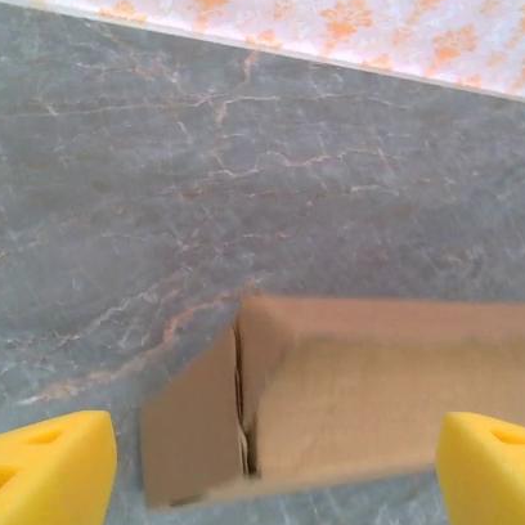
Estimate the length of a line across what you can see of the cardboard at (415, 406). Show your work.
Actual size ≈ 6.5 cm
Endpoints: (402, 302), (423, 467)
Size in pixels = √((423 − 402)² + (467 − 302)²) = 166 px
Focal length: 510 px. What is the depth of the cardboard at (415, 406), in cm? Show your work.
Distance from the camera = focal length × actual size ÷ size in pixels = 510 × 6.5 ÷ 166 = 20.0 cm
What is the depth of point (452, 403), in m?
0.21
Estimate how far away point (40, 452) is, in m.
0.07
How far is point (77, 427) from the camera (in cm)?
8.2
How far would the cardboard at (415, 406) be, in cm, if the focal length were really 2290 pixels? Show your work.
Distance from the camera = focal length × actual size ÷ size in pixels = 2290 × 6.5 ÷ 166 = 89.7 cm
